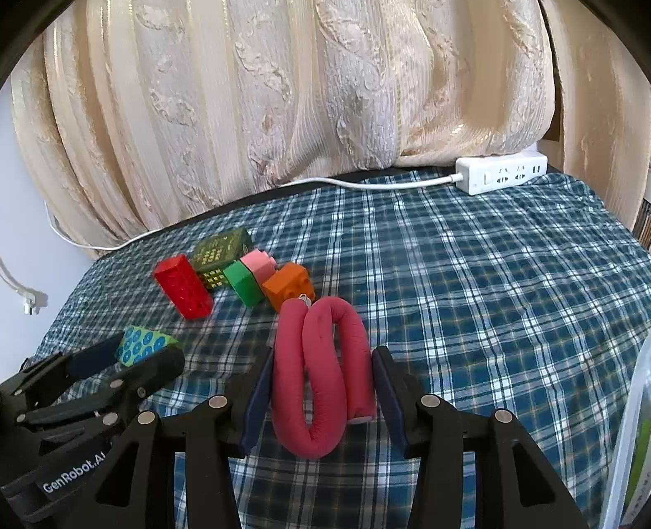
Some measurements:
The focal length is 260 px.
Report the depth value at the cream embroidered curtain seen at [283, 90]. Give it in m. About 0.320 meters
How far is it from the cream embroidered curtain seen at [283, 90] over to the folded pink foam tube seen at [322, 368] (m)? About 0.383 meters
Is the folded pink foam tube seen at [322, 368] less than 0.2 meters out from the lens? Yes
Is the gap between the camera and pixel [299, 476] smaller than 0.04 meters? No
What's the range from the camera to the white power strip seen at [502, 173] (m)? About 0.274 meters
